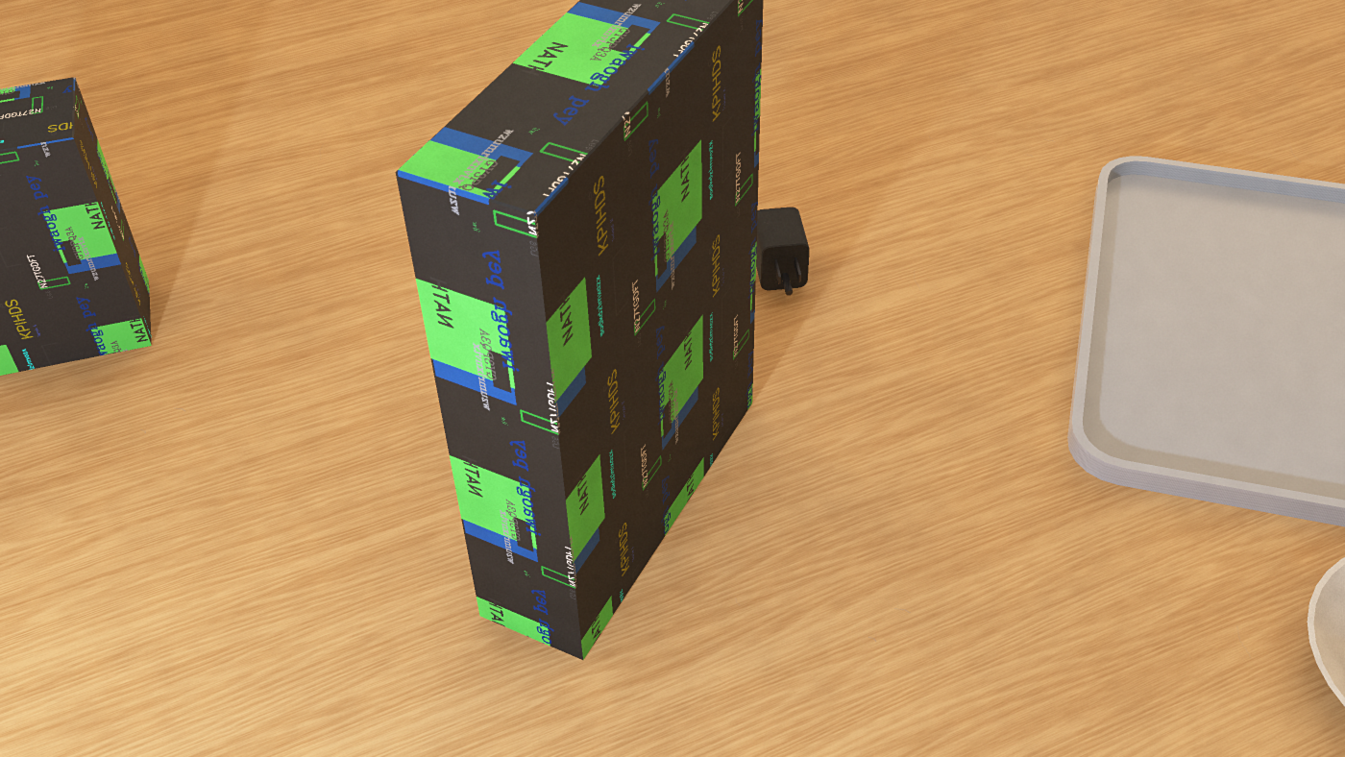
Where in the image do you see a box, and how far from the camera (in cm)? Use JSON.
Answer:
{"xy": [591, 296], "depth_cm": 58.9}

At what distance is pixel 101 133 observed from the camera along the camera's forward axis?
1057 mm

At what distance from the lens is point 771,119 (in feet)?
3.45

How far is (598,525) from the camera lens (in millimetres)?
677

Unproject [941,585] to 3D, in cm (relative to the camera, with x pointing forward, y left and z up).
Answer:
(74.7, -14.0, -10.8)

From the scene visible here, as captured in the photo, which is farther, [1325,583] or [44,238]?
[44,238]

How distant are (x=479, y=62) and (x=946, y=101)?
35.9 cm

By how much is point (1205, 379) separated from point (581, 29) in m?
0.45

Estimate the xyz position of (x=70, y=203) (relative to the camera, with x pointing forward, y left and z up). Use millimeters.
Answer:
(807, 339, 99)

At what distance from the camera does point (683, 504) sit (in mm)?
785

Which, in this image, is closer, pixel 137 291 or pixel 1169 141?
pixel 137 291

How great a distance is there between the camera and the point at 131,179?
3.333 ft

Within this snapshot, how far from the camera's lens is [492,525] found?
674mm

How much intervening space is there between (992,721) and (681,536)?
0.19 metres

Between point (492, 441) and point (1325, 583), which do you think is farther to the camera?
point (1325, 583)

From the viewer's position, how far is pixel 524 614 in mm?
715

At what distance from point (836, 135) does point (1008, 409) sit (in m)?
0.29

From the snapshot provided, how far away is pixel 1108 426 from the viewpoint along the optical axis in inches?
32.34
